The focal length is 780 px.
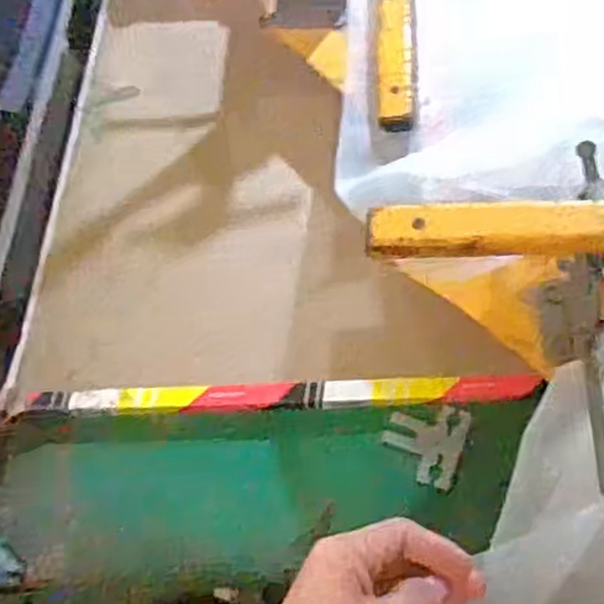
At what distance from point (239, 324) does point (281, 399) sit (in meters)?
0.085

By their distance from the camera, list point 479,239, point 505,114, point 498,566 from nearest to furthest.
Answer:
point 479,239 < point 498,566 < point 505,114

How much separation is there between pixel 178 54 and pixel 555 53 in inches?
15.13

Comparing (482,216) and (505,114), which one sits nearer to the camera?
(482,216)

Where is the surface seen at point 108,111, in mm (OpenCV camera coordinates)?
(-191, -193, 811)

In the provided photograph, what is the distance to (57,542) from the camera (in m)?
0.670

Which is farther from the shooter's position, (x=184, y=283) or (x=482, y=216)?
(x=184, y=283)

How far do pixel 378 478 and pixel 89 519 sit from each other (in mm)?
229

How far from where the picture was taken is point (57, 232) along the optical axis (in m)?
0.746

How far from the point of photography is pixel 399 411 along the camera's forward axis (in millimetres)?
646

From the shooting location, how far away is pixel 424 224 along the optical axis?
0.458 metres

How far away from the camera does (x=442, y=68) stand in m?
0.678

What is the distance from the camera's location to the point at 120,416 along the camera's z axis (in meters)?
0.679

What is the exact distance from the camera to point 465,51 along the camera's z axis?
68.4cm

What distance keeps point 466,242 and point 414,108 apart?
9.72 inches

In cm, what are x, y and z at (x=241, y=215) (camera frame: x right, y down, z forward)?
(-5.4, -8.2, 73.9)

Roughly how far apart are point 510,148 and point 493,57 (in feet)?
0.411

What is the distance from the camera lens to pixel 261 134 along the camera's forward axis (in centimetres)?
76.4

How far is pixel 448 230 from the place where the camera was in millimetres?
454

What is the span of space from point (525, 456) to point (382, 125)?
0.295m

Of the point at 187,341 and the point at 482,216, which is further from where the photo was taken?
the point at 187,341

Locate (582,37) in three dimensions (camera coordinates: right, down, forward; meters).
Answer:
(0.256, -0.243, 0.668)

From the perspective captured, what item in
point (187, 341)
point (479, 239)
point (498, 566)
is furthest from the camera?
point (187, 341)
